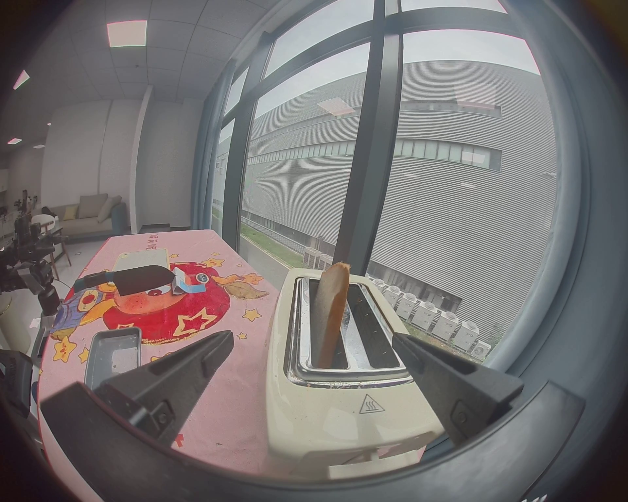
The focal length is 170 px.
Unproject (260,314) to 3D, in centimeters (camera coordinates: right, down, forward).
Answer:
(-12.2, 14.5, 36.3)

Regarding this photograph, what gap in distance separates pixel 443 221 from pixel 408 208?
5.08 inches

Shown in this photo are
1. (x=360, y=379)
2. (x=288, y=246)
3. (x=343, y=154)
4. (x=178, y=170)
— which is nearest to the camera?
(x=360, y=379)

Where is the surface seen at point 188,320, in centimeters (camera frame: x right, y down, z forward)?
(-25.7, 14.5, 28.5)

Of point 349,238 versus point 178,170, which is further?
point 178,170

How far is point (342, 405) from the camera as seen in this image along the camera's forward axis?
75 millimetres

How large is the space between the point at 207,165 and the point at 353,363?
249.2 centimetres

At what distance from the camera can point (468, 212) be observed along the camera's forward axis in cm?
41.3

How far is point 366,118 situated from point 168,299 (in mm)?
804

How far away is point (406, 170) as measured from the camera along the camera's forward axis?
524 millimetres

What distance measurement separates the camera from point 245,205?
1513 mm

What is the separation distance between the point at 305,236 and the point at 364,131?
22.73 inches

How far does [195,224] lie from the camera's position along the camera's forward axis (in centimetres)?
206.9

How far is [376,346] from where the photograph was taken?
12.6cm

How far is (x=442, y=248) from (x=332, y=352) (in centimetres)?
55.3

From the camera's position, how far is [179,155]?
2602 mm

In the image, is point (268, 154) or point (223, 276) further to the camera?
point (268, 154)

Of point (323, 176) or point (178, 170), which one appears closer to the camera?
point (323, 176)

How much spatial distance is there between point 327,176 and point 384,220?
0.346 m

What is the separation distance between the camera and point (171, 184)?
2.733 m

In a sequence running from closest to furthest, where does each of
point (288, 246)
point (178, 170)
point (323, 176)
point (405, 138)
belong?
point (405, 138) < point (323, 176) < point (288, 246) < point (178, 170)

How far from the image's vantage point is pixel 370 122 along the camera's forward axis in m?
0.481

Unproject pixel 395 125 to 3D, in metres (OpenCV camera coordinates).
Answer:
(0.304, -0.467, 0.505)
